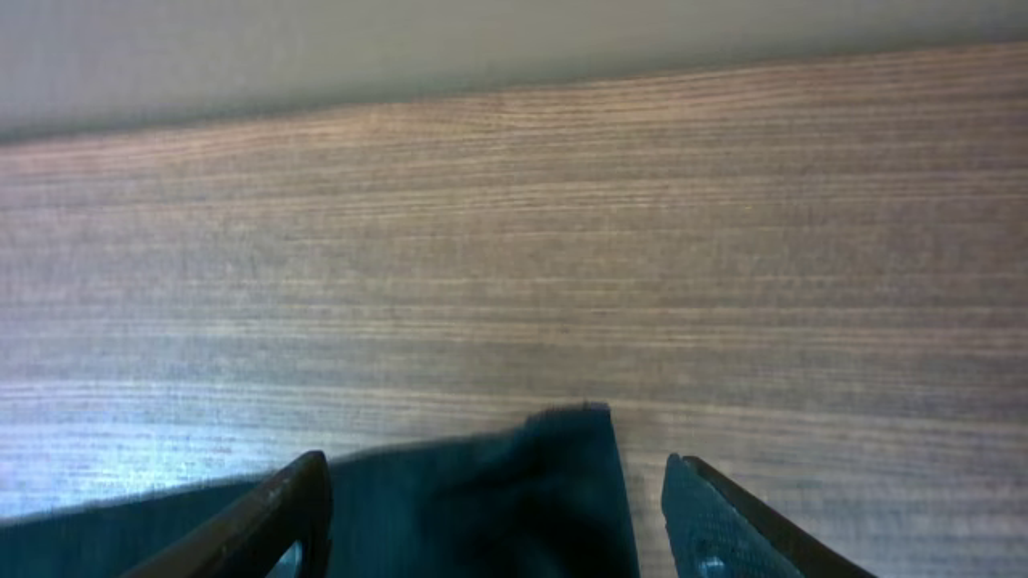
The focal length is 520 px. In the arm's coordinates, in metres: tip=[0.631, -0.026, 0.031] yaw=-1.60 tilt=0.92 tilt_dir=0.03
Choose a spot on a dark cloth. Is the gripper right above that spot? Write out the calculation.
Dark cloth: at (501, 504)
Going straight down, the gripper lands at: (519, 500)
Error right in the image ≈ -0.004 m
Error up in the image ≈ 0.000 m
Image right, in the arm's axes = (cos(yaw), sin(yaw)) = (cos(-1.60), sin(-1.60)) = (-0.029, -1.000)
Image up, in the arm's axes = (-sin(yaw), cos(yaw)) = (1.000, -0.029)
Move = error right * image right + error up * image up = -0.004 * (-0.029, -1.000) + 0.000 * (1.000, -0.029) = (0.000, 0.004) m
Target = tip + move = (0.631, -0.026) + (0.000, 0.004) = (0.631, -0.022) m
Distance to move = sqrt(0.000^2 + 0.004^2) = 0.004 m
Lined up (within 0.02 m)? 0.004 < 0.02, so yes
